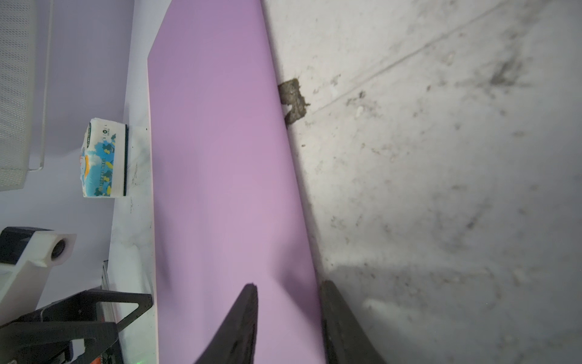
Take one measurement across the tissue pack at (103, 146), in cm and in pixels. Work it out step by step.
True size ≈ 13.8 cm
Edges: (102, 197), (105, 120)
Apparent size = √((105 - 102)² + (197 - 120)²) = 77 px
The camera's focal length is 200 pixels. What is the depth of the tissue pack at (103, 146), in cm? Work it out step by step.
Depth = focal length × true size / apparent size = 200 × 13.8 / 77 = 35.8 cm
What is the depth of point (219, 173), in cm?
14.6
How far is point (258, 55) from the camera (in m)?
0.125
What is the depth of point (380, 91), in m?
0.084
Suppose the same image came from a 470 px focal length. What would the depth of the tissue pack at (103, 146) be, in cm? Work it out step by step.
Depth = focal length × true size / apparent size = 470 × 13.8 / 77 = 84.2 cm
